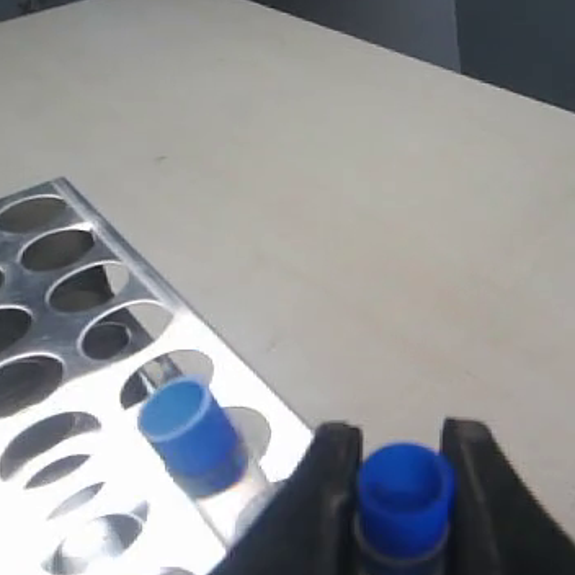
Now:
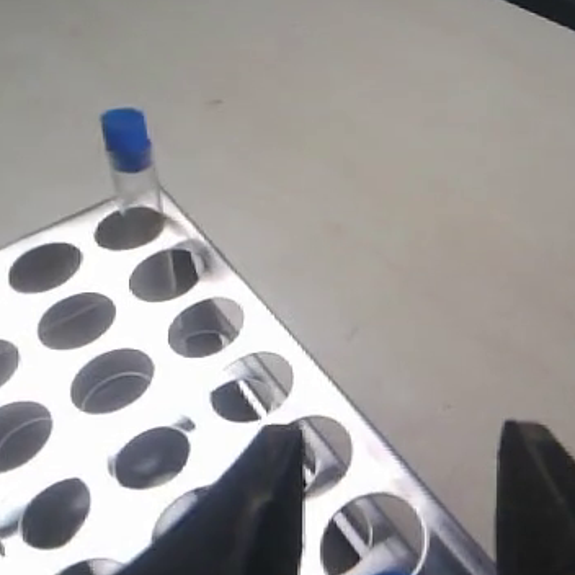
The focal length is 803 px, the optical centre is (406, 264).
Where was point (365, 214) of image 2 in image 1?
[293, 245]
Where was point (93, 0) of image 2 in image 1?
[54, 81]
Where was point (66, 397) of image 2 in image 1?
out of view
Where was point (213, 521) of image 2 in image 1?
on the gripper
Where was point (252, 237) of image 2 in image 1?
[181, 268]
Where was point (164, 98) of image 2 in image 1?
[110, 157]
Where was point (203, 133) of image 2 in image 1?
[144, 183]
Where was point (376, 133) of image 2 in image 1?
[311, 177]
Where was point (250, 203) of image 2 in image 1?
[183, 239]
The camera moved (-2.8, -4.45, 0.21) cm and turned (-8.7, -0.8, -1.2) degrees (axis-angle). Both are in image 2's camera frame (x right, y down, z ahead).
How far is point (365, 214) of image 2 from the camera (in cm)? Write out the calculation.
In image 1: (293, 245)
Lens distortion: small
Corrected for the turn = (293, 245) rotated by (8.7, 0.8, 1.2) degrees = (304, 119)
Parallax in y = 119 - 214 = -95 px
Pixels from centre = 119 - 264 = -145 px
Depth = (focal length * move down - pixels from centre * move ahead) / parallax = (803 * (-4.45) - (-145) * 0.21) / (-95) = (-3573.35 - (-30.45)) / (-95) = -3542.9 / (-95) = 37.3 cm
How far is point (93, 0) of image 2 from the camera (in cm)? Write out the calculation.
In image 1: (54, 81)
Lens distortion: small
Corrected for the turn = (54, 81) rotated by (8.7, 0.8, 1.2) degrees = (56, -59)
Parallax in y = -59 - 0 = -59 px
Pixels from centre = -59 - 264 = -323 px
Depth = (focal length * move down - pixels from centre * move ahead) / parallax = (803 * (-4.45) - (-323) * 0.21) / (-59) = (-3573.35 - (-67.83)) / (-59) = -3505.52 / (-59) = 59.4 cm
